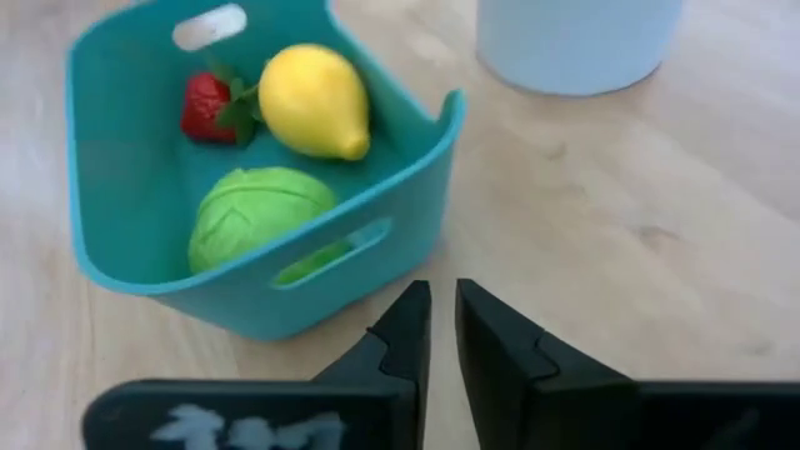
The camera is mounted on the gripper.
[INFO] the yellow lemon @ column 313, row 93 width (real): 45 mm.
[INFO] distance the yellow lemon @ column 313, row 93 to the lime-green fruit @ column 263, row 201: 55 mm.
